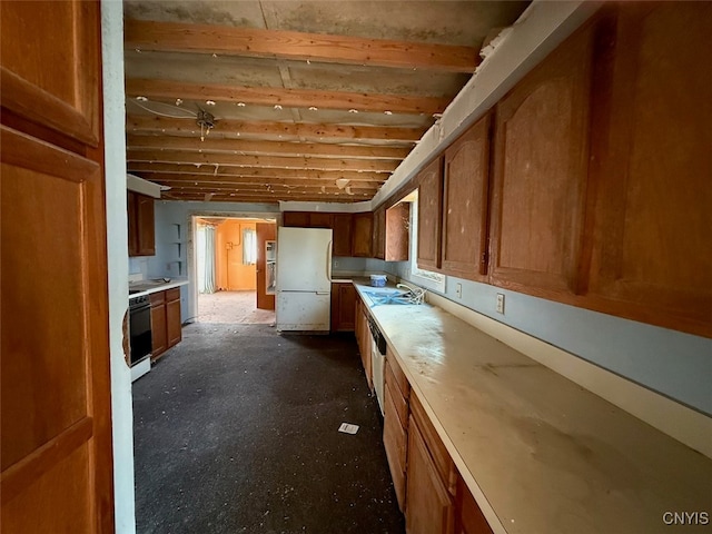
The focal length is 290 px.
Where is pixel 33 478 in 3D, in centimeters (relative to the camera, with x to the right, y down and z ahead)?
(-55, 36, 50)

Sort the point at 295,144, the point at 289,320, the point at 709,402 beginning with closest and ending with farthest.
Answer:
1. the point at 709,402
2. the point at 295,144
3. the point at 289,320

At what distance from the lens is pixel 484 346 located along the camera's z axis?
5.24ft

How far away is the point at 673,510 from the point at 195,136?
3367mm

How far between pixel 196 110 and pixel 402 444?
2.55 m

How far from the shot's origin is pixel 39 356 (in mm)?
510

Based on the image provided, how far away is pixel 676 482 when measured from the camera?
0.69 metres

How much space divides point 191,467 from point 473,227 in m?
2.24

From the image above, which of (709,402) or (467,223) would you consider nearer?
(709,402)

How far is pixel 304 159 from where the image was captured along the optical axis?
10.3ft

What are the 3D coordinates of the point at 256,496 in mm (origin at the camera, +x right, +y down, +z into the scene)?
(-565, 1304, 1658)

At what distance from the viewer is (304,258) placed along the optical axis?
475 centimetres

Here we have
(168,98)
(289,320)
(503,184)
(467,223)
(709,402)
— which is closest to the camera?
(709,402)

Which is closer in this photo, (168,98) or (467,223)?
(467,223)

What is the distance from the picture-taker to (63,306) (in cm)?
56

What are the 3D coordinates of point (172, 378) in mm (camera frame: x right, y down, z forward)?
(-1972, 1205, 3148)

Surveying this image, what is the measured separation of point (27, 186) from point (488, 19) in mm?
1575

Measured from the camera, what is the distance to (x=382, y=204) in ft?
13.3

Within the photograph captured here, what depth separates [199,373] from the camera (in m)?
3.30

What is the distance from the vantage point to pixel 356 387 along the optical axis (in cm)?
299

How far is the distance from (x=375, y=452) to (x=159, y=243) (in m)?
4.88

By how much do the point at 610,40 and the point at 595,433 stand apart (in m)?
1.06
